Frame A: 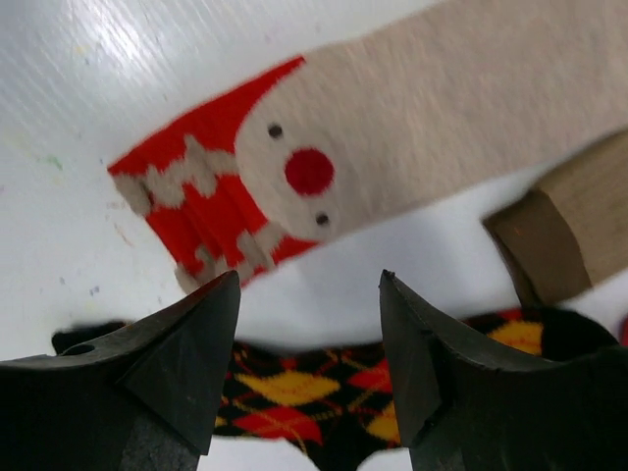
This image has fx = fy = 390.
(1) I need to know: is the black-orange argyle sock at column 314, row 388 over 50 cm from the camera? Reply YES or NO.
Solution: NO
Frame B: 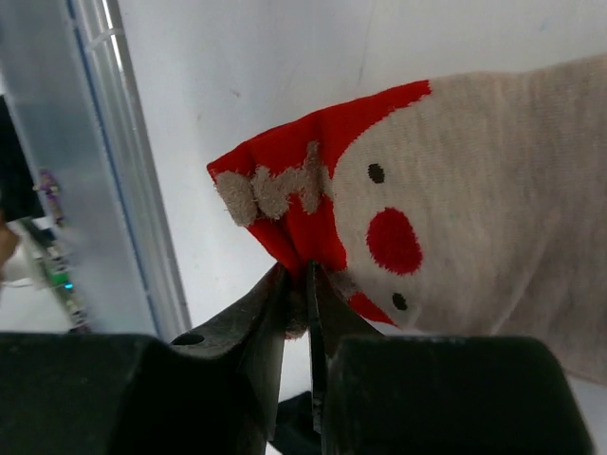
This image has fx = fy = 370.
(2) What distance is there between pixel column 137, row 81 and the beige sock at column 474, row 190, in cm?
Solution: 23.3
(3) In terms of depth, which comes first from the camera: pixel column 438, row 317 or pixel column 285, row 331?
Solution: pixel column 438, row 317
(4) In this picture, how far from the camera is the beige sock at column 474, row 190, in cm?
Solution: 9.7
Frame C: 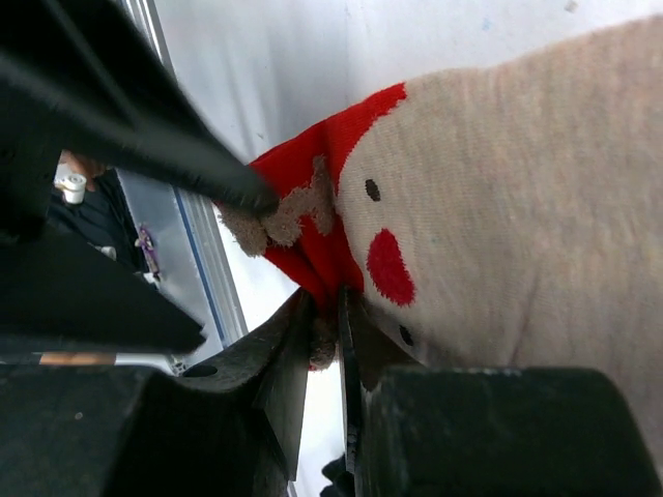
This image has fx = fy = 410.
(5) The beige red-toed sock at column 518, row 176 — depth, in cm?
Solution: 8.0
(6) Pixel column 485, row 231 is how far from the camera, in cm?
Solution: 9.0
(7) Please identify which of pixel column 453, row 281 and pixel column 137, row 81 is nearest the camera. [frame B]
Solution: pixel column 453, row 281
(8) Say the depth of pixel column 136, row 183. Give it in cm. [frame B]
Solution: 29.8
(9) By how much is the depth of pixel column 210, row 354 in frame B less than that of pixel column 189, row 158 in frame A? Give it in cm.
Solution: 10.1
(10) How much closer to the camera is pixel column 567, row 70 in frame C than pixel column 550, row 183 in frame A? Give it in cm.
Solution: 11.1
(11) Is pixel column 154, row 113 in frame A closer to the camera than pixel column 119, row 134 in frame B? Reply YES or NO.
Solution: YES
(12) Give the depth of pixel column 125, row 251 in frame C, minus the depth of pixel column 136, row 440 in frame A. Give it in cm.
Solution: 98.1
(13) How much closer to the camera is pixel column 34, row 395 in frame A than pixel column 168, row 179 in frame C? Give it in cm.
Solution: 4.8
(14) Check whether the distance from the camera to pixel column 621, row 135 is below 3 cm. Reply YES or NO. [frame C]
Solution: NO
